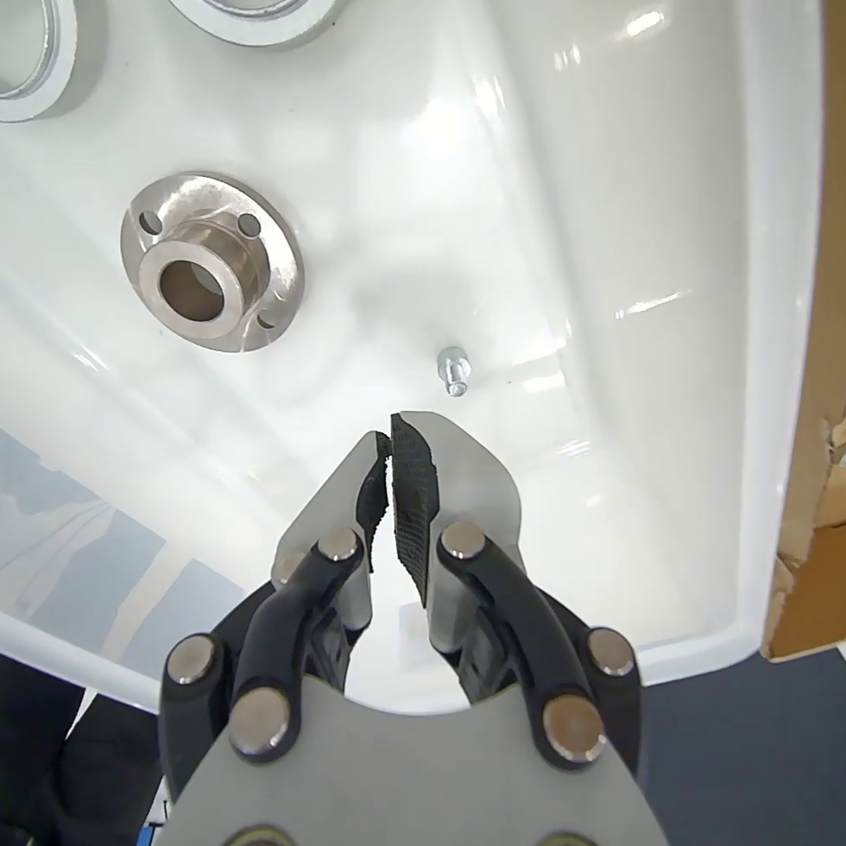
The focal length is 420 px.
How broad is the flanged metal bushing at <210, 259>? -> 5.1 cm
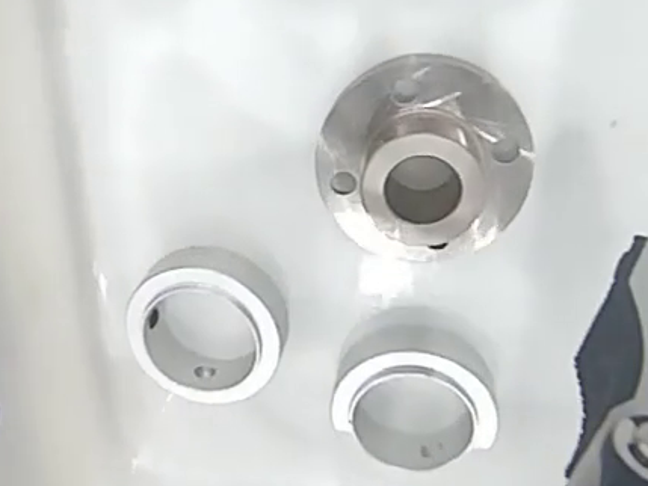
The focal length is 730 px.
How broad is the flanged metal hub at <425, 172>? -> 5.5 cm
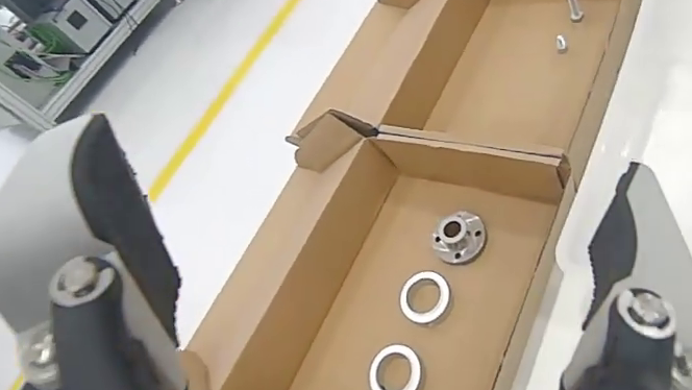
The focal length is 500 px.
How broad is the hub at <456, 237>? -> 5.3 cm
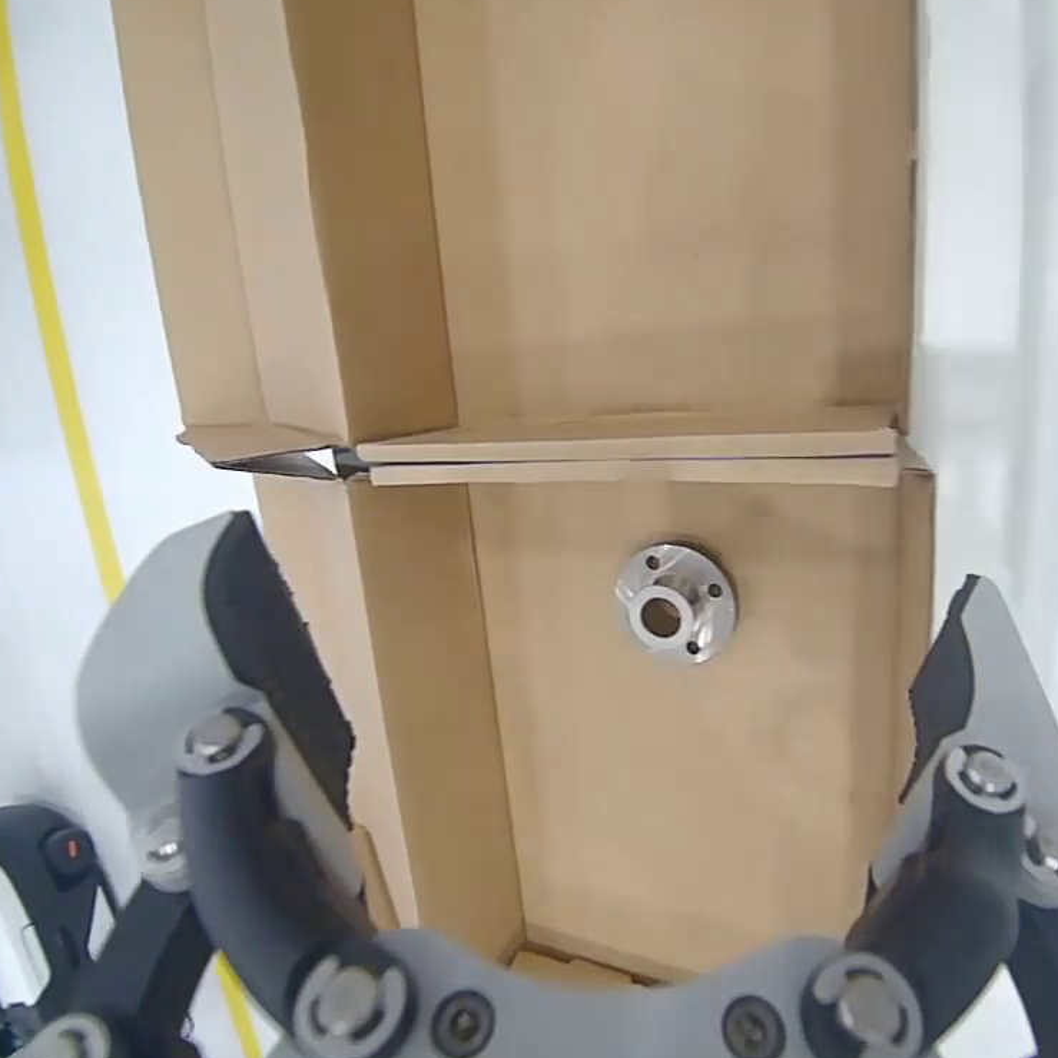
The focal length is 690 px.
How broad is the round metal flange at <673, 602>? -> 4.9 cm
